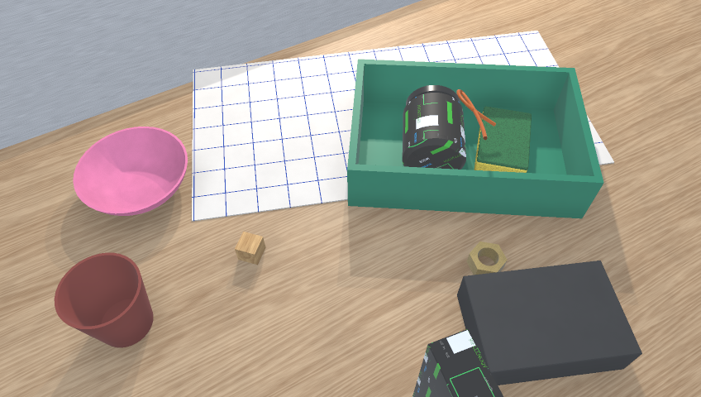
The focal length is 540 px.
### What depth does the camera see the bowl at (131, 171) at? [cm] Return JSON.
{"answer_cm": 74.0}

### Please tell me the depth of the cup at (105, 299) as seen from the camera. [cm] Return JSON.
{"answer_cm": 61.3}

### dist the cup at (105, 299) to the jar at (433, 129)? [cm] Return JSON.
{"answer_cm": 43.3}

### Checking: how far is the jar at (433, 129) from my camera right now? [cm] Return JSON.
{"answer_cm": 67.1}

